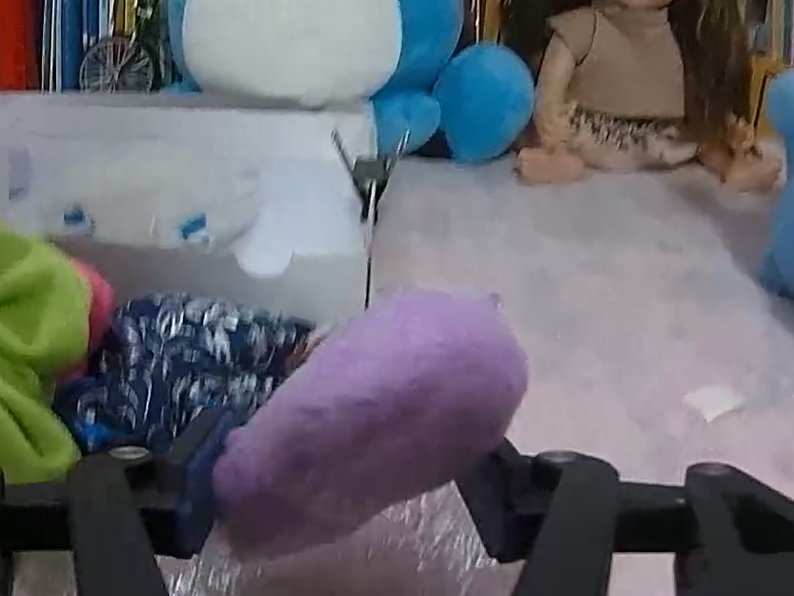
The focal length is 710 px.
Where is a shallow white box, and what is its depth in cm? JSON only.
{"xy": [4, 157], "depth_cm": 32.5}
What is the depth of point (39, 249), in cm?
18.0
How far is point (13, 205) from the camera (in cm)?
35.2
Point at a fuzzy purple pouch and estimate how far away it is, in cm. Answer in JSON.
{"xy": [411, 394], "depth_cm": 9.9}
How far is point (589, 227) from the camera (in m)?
0.380
